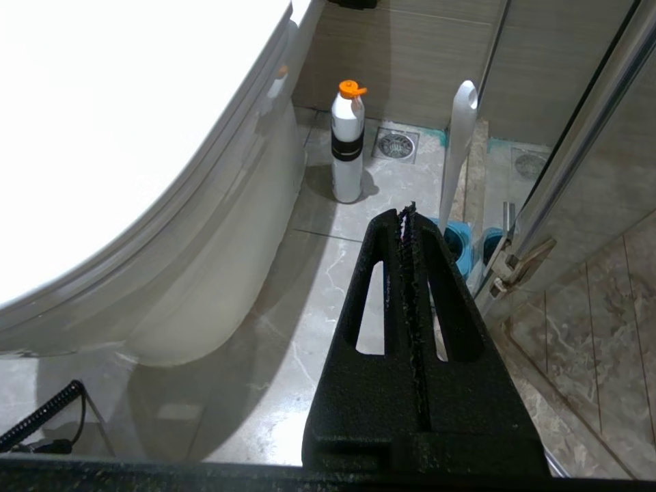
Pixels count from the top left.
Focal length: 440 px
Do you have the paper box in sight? No
How much distance separates the camera from the orange cap in millimetres? A rough figure will do. Answer in a sentence. Seen from the camera, the orange cap lies at a depth of 710 mm.
I need the depth offset of the point at (210,396) relative to the point at (631,114), please. I need it in millimetres. A rough figure will do. Answer in a sentence. From the viewpoint, the point at (210,396) is farther than the point at (631,114) by approximately 392 mm.
